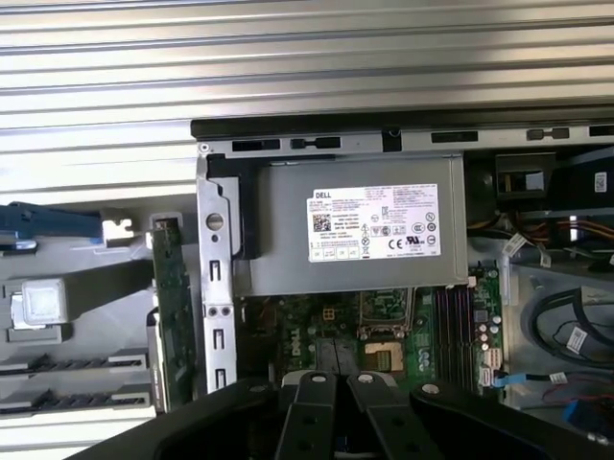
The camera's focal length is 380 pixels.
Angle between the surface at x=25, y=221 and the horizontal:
87 deg
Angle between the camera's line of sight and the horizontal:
89 deg
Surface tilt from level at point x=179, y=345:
87 deg
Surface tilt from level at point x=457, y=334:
3 deg
